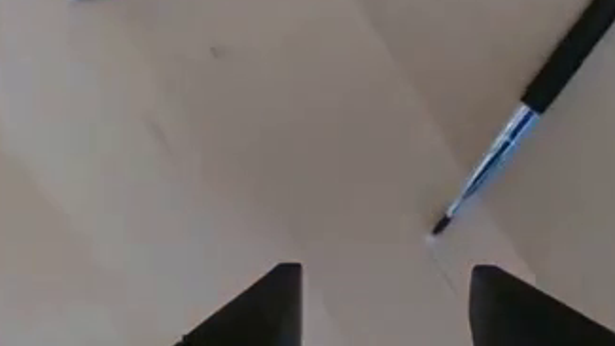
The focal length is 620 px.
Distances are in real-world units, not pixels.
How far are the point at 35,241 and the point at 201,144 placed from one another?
57mm

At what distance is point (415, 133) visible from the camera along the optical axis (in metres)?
0.14

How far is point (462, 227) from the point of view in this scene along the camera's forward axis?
0.478 ft

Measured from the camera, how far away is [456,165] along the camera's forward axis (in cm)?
14.2

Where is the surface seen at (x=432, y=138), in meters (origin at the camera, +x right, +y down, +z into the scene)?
(0.029, -0.008, 0.142)

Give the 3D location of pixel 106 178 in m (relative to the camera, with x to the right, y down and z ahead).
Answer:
(-0.051, 0.002, 0.161)

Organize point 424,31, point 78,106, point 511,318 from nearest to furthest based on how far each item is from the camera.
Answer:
point 511,318 < point 424,31 < point 78,106

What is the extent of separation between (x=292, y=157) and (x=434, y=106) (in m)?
0.04

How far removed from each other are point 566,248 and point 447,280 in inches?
1.15

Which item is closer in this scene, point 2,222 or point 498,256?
point 498,256

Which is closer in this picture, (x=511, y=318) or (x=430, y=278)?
(x=511, y=318)

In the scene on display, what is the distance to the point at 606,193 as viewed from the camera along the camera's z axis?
13.7cm

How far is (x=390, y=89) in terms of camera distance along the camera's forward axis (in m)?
0.14

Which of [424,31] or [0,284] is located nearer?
[424,31]

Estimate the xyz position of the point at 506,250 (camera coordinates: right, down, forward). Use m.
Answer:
(0.048, 0.019, 0.145)

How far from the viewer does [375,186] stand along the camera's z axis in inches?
5.80

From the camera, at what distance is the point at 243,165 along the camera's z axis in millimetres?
153

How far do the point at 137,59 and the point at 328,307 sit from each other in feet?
0.26

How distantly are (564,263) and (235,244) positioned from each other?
0.08m

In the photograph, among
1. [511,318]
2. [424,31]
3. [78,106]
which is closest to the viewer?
[511,318]

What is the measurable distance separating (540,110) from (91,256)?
120mm

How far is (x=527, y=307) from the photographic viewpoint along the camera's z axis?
84 mm

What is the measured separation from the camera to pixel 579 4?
0.13 meters
